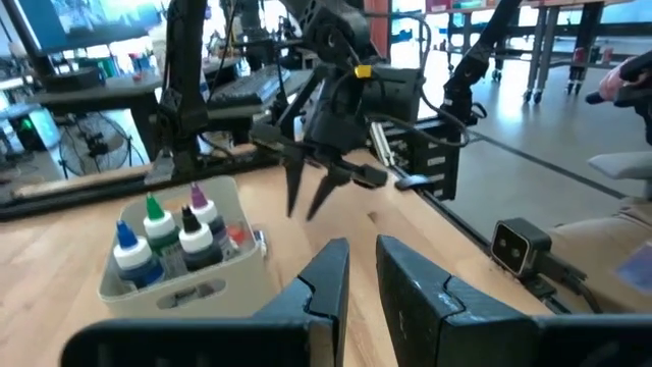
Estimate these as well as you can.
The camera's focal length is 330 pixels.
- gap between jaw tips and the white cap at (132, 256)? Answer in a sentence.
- Distance from the claw tips to the white cap at (132, 256) is estimated at 24.5 cm.
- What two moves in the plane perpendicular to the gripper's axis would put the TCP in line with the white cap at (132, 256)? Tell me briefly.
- Shift 17.6 cm to the left and 9.4 cm down.
